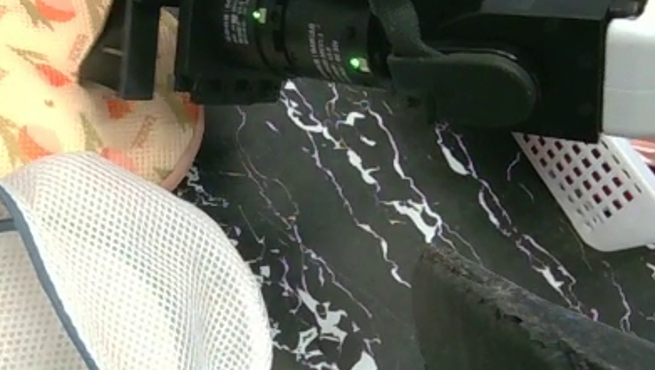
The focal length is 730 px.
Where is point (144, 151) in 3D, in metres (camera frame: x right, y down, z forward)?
(-0.106, -0.019, 0.409)

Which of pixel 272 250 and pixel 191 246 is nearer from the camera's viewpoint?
pixel 191 246

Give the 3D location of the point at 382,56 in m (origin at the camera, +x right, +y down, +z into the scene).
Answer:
(0.022, -0.054, 0.311)

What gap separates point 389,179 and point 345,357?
132mm

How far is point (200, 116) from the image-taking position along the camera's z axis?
0.43 m

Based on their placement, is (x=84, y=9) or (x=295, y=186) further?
(x=295, y=186)

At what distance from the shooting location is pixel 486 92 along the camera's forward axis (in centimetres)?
27.6

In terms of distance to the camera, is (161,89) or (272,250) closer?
(161,89)

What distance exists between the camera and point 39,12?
0.42 m

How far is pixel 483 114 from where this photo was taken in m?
0.28

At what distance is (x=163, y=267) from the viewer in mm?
365

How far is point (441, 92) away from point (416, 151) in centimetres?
24.4

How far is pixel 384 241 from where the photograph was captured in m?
0.48

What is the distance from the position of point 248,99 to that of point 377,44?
120 millimetres

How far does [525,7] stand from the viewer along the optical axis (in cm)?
26.4

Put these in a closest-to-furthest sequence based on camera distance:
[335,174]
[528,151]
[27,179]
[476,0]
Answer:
[476,0] → [27,179] → [335,174] → [528,151]

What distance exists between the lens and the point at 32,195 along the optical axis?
1.182ft

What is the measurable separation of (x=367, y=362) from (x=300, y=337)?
42 millimetres

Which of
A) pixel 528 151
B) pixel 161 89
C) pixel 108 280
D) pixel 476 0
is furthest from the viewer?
pixel 528 151

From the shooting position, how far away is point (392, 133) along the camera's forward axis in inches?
20.87

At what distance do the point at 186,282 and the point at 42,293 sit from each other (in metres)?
0.07

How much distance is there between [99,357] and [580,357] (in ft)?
0.84

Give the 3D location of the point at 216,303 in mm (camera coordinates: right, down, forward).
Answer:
(-59, 63, 378)
